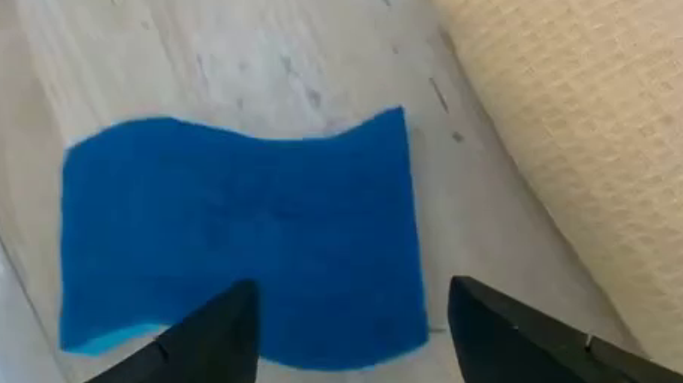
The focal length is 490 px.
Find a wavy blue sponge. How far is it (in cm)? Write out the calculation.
Location: (204, 205)
Edge pixels: (61, 251), (415, 236)
Size in the image = √((415 − 61)² + (251 − 236)²) = 354 px
Physical size ≈ 11.2 cm
Distance from the camera = focal length × physical size ÷ size in the image = 490 × 11.2 ÷ 354 = 15.5 cm
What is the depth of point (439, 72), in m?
0.14
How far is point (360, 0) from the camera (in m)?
0.15
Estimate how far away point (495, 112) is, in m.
0.12
